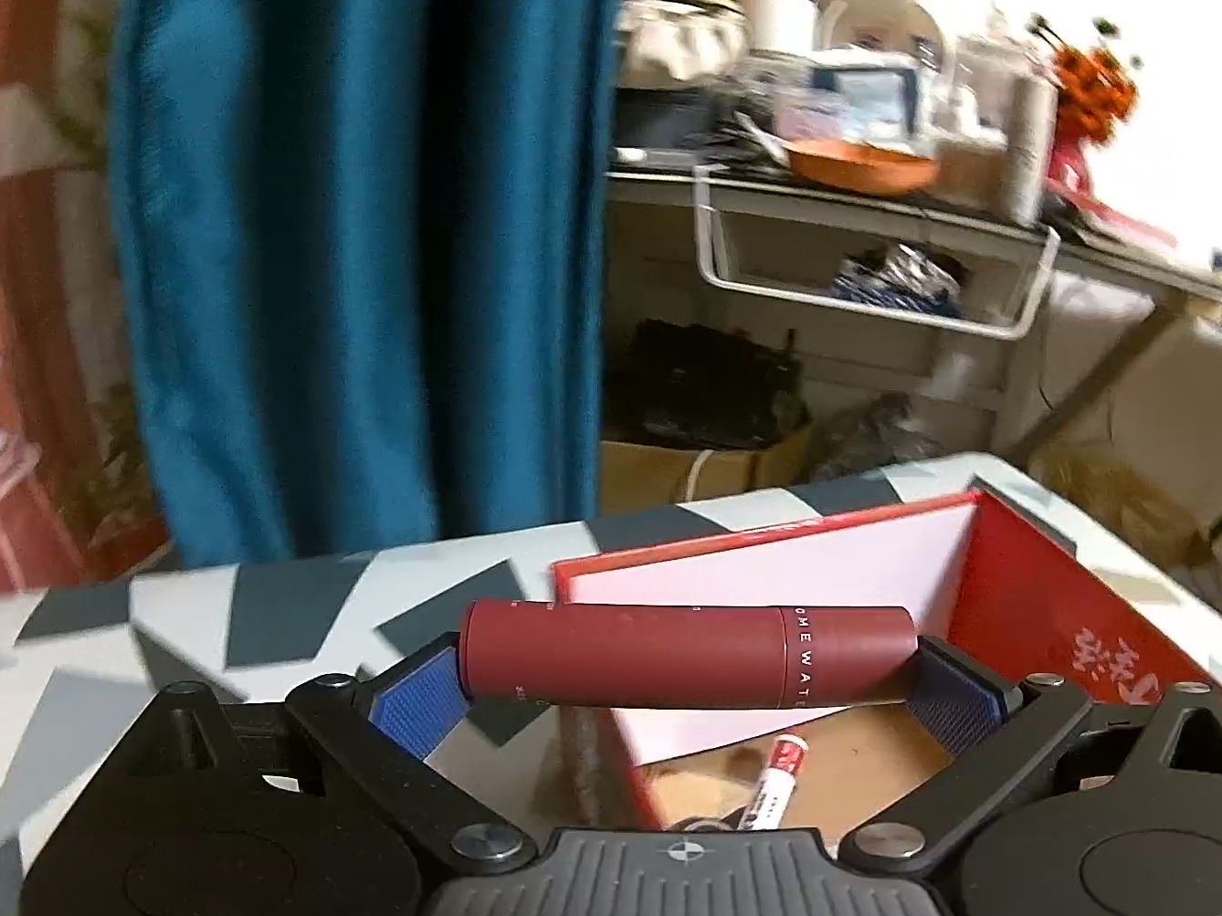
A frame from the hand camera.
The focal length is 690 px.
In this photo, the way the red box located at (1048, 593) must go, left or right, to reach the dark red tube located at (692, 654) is left.
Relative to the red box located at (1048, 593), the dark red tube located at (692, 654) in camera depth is closer.
